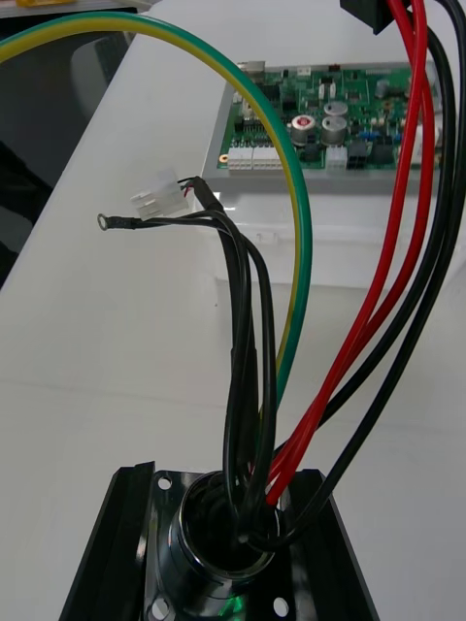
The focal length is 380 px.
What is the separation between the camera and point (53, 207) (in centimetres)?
52.3

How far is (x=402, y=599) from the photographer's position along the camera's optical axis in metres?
0.26

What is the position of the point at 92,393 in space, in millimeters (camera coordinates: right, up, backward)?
(-133, -82, -370)

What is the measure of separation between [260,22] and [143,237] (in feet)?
1.92

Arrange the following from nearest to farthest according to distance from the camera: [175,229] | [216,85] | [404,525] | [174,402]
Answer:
[404,525]
[174,402]
[175,229]
[216,85]

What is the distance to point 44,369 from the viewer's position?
0.39 metres

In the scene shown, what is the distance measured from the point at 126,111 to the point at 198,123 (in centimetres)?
13.9

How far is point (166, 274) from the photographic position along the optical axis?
1.449 ft

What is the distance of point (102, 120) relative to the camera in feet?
2.07

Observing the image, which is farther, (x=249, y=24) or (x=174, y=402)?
(x=249, y=24)

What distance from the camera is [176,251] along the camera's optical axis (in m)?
0.46

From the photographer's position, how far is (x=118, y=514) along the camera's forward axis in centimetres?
8.5

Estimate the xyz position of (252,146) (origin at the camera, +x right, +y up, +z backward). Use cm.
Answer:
(1.9, 13.3, -30.9)

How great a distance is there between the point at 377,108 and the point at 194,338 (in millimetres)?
264

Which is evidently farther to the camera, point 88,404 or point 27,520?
point 88,404

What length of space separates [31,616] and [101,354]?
214 millimetres

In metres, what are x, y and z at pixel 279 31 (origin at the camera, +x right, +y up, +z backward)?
(0.095, 0.538, -0.728)

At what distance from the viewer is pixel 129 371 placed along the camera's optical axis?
1.243 feet

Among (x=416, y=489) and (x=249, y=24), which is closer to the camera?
(x=416, y=489)

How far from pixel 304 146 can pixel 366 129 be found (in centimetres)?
5.4

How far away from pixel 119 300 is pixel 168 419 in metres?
0.15

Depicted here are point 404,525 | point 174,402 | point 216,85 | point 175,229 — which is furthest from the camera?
point 216,85

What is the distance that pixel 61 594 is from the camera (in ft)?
0.93
